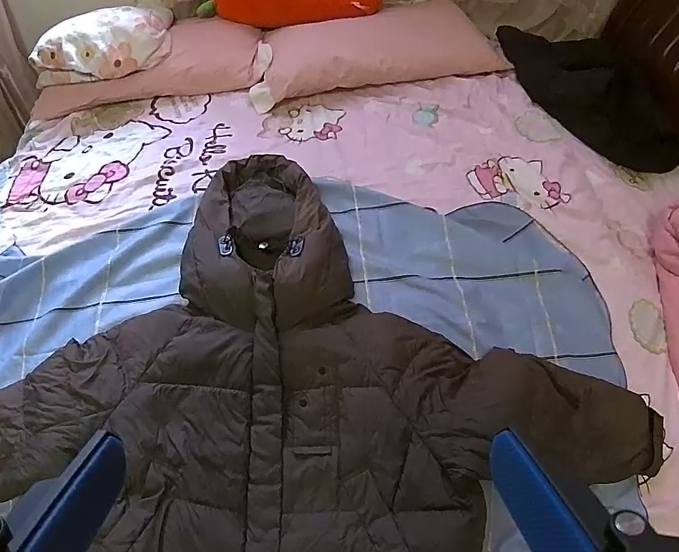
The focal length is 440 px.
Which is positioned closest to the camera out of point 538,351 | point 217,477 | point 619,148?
point 217,477

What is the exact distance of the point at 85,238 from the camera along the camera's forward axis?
0.76 metres

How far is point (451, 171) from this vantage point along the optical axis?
2.866ft

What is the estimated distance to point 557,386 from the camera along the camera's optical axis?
59.2cm

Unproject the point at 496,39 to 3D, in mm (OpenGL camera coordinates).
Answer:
(492, 735, -1167)

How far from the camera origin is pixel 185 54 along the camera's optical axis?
101.3cm

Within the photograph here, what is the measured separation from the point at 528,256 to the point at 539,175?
240 mm

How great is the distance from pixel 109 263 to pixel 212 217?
0.717 ft

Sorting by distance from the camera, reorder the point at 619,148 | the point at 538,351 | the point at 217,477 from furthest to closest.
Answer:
the point at 619,148
the point at 538,351
the point at 217,477

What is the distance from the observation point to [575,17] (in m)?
1.16

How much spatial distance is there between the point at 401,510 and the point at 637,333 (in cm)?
53.5

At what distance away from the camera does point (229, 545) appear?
0.47 meters

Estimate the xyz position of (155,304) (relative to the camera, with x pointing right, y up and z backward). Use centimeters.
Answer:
(-30.1, -4.4, -68.1)

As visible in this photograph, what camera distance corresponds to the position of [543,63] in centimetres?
98.5

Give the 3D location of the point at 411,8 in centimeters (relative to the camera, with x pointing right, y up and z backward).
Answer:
(22.3, 80.0, -113.7)

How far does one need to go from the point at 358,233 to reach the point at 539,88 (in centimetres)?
66.3

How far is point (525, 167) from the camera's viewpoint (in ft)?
2.92

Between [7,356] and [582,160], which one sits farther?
[582,160]

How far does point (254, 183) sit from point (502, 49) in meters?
0.88

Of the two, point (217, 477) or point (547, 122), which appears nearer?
point (217, 477)

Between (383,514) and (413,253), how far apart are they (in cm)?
42.9

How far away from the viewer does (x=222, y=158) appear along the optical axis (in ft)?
2.92
